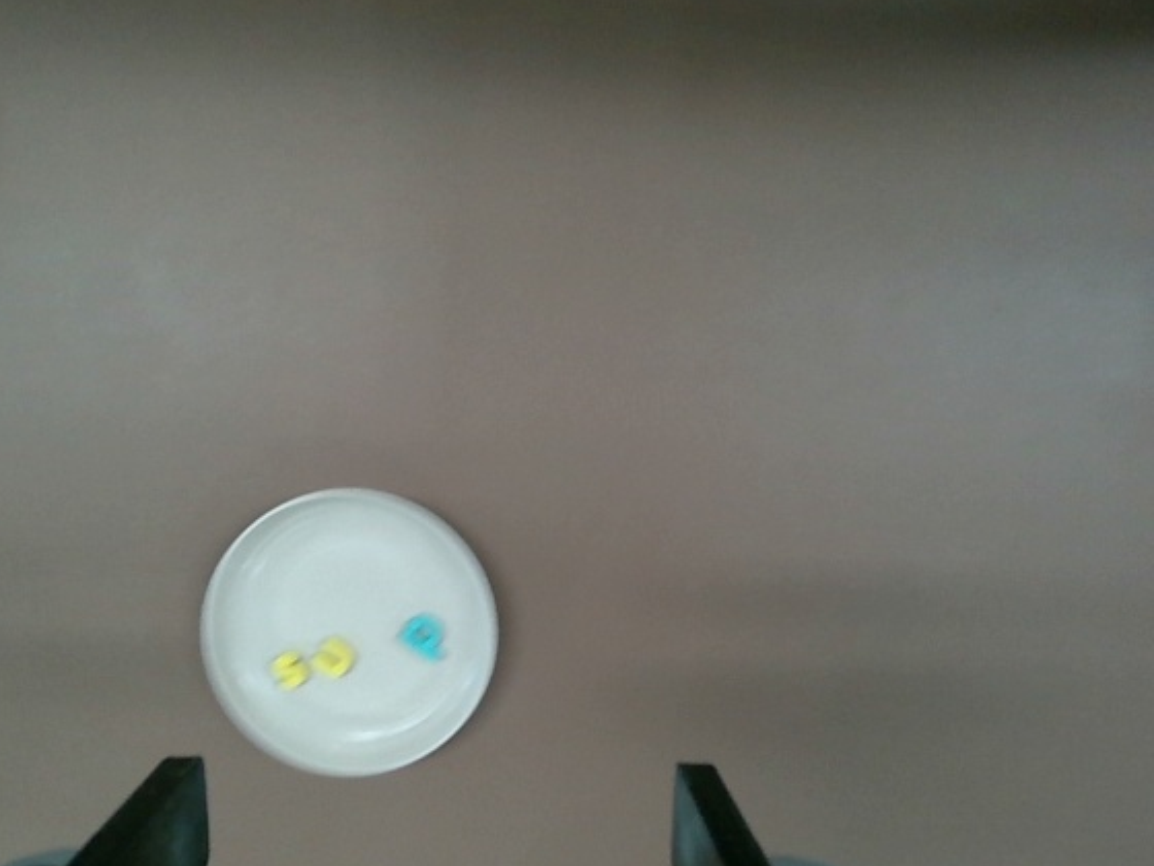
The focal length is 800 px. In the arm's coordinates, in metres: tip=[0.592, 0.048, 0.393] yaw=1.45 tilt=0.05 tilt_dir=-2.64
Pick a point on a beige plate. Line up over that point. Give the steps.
Beige plate: at (351, 631)
Going straight down, the gripper lands at: (495, 532)
Error right in the image ≈ -0.102 m
Error up in the image ≈ -0.070 m
Image right, in the arm's axes = (cos(yaw), sin(yaw)) = (cos(1.45), sin(1.45)) = (0.121, 0.993)
Image up, in the arm's axes = (-sin(yaw), cos(yaw)) = (-0.993, 0.121)
Move = error right × image right + error up × image up = -0.102 × (0.121, 0.993) + (-0.070) × (-0.993, 0.121) = (0.057, -0.110) m
New position = tip + move = (0.592, 0.048) + (0.057, -0.110) = (0.649, -0.062) m
Distance to move = √(0.057² + (-0.110)²) = 0.124 m
Lined up to begin with (within 0.02 m)? 0.124 ≥ 0.02, so no
